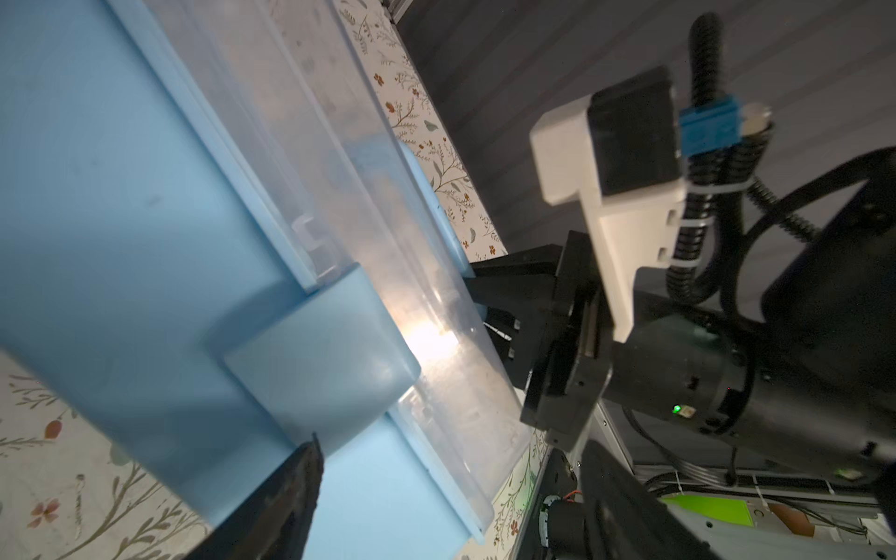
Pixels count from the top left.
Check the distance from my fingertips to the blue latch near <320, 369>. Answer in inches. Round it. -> 2
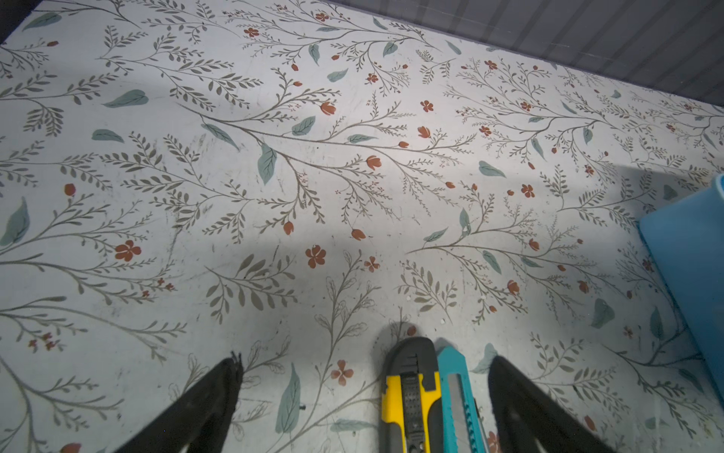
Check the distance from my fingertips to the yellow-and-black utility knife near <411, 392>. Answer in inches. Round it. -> 4
